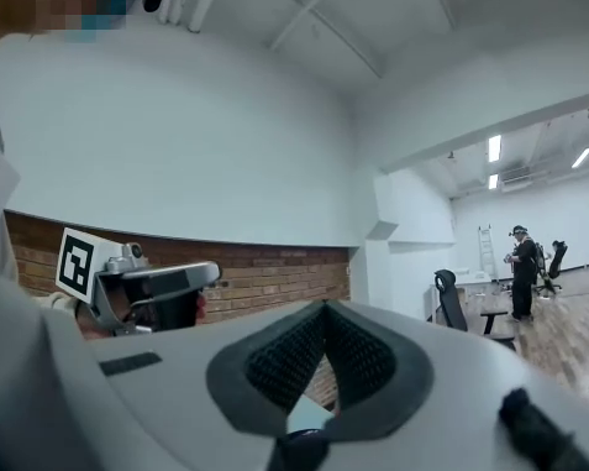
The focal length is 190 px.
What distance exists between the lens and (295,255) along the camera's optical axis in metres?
1.38

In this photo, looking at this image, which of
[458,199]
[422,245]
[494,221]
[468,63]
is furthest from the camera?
[458,199]

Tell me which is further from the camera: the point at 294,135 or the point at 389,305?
the point at 389,305

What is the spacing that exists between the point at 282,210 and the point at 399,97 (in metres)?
1.61

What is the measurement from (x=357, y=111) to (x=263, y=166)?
4.897 feet

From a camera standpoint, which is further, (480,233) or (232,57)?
(480,233)

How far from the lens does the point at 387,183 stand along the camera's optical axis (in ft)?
5.44

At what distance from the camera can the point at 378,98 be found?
1545mm

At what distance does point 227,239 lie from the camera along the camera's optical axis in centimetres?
97.4

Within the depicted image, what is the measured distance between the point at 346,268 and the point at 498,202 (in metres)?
6.49

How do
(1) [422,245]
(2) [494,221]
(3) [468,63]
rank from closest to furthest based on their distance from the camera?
(3) [468,63]
(1) [422,245]
(2) [494,221]

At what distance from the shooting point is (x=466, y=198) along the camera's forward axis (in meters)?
4.76

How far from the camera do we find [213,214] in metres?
0.94

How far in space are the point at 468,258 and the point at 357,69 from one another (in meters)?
6.68

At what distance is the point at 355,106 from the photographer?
5.956ft

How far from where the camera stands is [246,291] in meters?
1.14

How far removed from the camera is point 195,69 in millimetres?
871

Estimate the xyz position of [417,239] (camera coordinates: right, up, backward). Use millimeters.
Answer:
(1948, -105, -2600)

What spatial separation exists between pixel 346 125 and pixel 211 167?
1520mm

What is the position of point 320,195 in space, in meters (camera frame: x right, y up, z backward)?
(0.195, 0.300, -1.393)

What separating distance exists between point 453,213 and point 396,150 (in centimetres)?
594.7

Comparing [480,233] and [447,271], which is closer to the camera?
[447,271]

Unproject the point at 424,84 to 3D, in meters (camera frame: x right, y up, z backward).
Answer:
(1.156, 1.370, -1.125)
